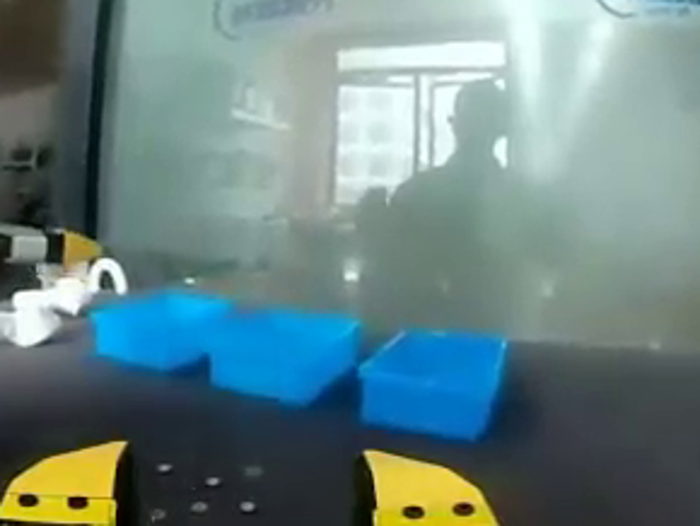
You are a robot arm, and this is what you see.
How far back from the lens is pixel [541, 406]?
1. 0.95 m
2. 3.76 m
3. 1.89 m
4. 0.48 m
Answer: 4
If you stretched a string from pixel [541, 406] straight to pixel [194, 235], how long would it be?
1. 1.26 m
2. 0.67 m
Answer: 2
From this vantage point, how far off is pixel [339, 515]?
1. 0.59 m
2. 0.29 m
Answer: 2
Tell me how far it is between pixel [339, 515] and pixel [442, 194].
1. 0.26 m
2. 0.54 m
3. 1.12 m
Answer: 2
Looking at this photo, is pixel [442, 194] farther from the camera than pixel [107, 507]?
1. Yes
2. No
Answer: 1
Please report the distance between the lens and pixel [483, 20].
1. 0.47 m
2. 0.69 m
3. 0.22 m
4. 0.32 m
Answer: 2
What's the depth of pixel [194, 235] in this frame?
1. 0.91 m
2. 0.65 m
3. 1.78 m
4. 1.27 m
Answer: 1
